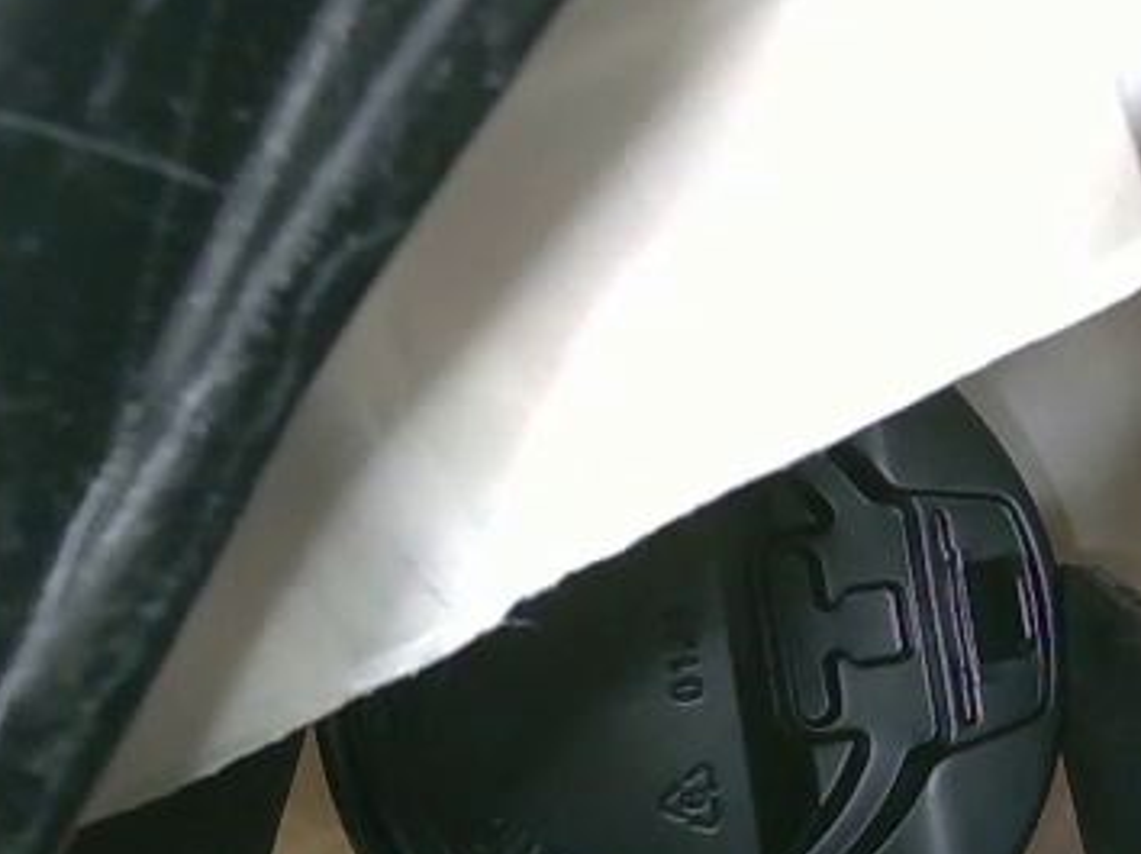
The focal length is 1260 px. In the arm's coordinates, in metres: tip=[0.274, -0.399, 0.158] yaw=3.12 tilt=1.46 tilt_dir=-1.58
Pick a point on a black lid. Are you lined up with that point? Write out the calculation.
Black lid: at (710, 800)
Where the gripper would land if lowered vertically: (679, 597)
Error right in the image ≈ 0.005 m
Error up in the image ≈ -0.026 m
Image right, in the arm's axes = (cos(yaw), sin(yaw)) = (cos(3.12), sin(3.12)) = (-1.000, 0.022)
Image up, in the arm's axes = (-sin(yaw), cos(yaw)) = (-0.022, -1.000)
Move = error right × image right + error up × image up = 0.005 × (-1.000, 0.022) + (-0.026) × (-0.022, -1.000) = (-0.004, 0.026) m
Goal = tip + move = (0.274, -0.399) + (-0.004, 0.026) = (0.270, -0.373) m
Distance to move = √((-0.004)² + 0.026²) = 0.026 m
Lined up (within 0.02 m)? 0.026 ≥ 0.02, so no
